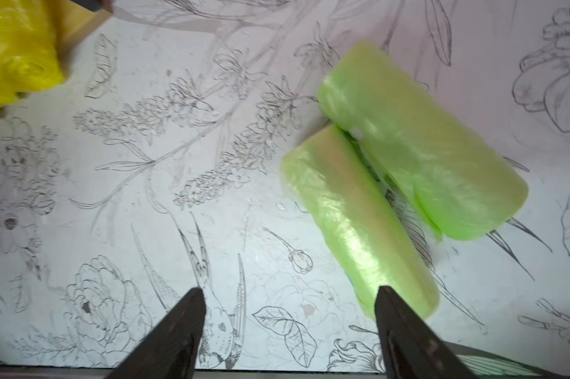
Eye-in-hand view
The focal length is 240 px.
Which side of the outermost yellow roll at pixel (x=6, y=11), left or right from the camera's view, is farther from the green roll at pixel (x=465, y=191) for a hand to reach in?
Left.
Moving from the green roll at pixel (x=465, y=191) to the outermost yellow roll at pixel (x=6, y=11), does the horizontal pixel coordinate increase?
No.
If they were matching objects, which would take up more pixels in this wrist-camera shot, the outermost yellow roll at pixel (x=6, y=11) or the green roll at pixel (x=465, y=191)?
The green roll.
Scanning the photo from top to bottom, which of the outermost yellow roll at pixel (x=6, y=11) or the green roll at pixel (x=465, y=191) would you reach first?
The outermost yellow roll.
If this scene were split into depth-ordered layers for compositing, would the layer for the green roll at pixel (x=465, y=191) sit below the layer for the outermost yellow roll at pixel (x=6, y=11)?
No.
